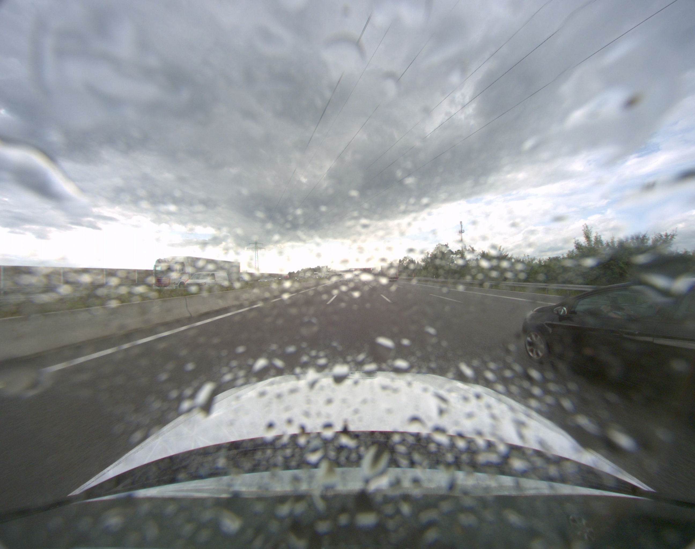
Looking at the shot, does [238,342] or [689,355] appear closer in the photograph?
[689,355]

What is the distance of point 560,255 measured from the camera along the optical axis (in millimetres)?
26616

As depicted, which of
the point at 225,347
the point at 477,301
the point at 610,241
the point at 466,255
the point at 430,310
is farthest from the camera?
the point at 466,255

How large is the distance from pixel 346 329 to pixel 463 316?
449 cm

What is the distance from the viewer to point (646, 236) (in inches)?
753

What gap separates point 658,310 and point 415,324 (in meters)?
5.29

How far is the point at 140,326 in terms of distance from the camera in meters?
7.63

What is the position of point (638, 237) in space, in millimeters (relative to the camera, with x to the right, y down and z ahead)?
(21719, -2673, 19742)

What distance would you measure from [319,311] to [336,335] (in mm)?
4535

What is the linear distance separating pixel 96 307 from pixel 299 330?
5.05 meters

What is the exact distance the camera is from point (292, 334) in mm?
6701

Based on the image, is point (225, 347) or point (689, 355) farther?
point (225, 347)

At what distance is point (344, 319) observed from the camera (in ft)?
29.0

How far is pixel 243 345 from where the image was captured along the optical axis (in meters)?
5.81

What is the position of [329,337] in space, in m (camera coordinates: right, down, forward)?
(-0.57, 1.56, 6.36)

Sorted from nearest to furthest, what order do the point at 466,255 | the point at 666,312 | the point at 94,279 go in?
the point at 666,312
the point at 94,279
the point at 466,255

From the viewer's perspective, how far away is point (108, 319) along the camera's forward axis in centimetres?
680

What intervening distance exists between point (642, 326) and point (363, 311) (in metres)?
8.52

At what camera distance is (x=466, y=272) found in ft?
154

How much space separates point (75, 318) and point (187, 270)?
92.6 feet

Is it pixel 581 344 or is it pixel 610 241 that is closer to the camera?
pixel 581 344

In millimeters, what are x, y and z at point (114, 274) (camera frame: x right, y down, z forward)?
(-33396, 174, 36499)

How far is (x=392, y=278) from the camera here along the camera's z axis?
5565cm
